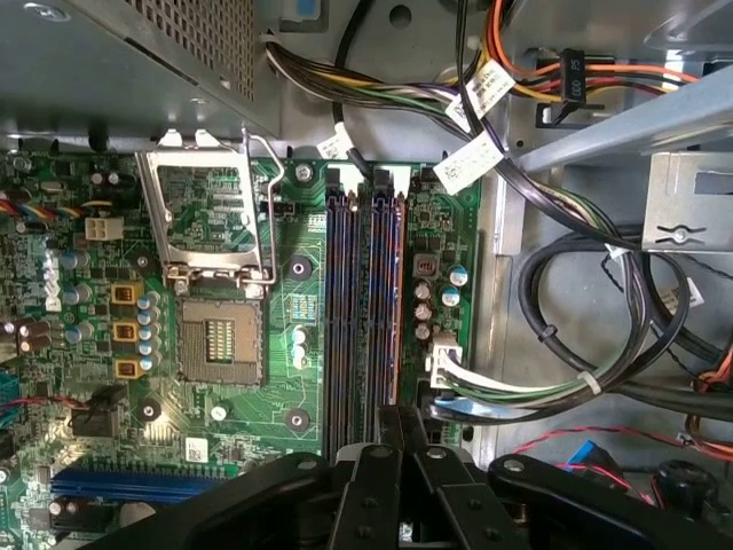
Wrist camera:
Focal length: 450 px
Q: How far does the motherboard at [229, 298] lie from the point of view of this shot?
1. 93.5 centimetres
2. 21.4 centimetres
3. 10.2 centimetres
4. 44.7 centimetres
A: 2
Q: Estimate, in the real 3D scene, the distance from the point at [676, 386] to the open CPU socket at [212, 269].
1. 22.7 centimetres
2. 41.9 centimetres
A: 1
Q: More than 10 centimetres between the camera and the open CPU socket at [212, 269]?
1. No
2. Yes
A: 2
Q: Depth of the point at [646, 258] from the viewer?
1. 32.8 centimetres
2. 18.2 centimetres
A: 2
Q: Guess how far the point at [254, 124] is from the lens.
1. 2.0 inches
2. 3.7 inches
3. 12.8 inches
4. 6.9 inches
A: 4
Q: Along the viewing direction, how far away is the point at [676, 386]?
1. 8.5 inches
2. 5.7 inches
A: 1
